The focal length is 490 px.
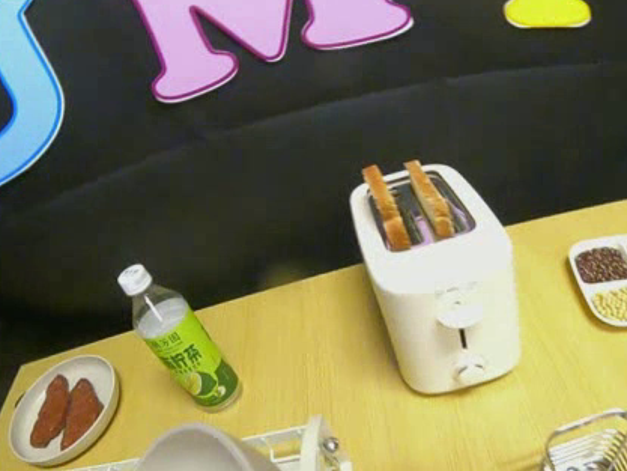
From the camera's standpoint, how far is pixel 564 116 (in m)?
0.683

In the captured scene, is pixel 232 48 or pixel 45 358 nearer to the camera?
pixel 232 48

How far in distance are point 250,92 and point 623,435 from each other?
576mm

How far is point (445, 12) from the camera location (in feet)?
1.921

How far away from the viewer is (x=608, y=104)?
681mm

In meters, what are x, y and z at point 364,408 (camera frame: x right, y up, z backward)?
(0.051, -0.193, -0.453)

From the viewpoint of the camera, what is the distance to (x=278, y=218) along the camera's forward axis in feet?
2.276

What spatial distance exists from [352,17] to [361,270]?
15.78 inches

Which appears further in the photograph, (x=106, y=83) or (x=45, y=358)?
(x=45, y=358)

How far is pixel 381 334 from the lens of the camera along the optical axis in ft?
1.819

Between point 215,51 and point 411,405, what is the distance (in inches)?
20.30

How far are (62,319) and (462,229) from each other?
633 millimetres

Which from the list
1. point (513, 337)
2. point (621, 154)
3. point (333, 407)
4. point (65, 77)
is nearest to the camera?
point (513, 337)

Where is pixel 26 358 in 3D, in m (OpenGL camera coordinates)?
(-0.519, -0.221, -0.750)

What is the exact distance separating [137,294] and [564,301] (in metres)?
0.456

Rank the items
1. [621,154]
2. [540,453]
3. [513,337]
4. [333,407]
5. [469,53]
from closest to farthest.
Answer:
[540,453], [513,337], [333,407], [469,53], [621,154]

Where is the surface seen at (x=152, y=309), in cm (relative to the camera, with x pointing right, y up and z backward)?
(-15.0, -7.3, -43.7)

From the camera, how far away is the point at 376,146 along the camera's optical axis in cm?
66.5

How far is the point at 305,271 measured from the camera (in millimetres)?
743

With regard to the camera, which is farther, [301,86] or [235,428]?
[301,86]

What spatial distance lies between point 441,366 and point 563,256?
0.969 feet

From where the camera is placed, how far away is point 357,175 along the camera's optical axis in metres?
0.682

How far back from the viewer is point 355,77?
614 millimetres
